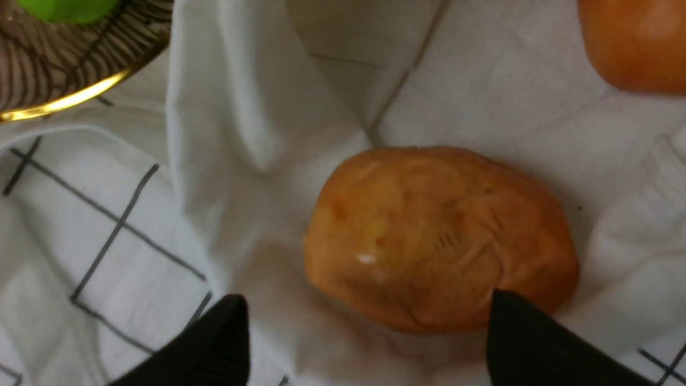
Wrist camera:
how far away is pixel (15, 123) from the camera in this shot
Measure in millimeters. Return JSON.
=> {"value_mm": 203}
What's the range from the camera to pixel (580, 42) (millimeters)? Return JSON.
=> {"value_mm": 210}
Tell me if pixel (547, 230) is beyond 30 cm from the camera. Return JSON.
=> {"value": false}
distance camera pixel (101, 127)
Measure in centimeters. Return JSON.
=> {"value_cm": 20.3}
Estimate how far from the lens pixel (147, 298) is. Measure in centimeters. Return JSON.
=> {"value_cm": 21.3}
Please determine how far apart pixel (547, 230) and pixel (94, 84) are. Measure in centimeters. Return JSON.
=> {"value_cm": 18.2}
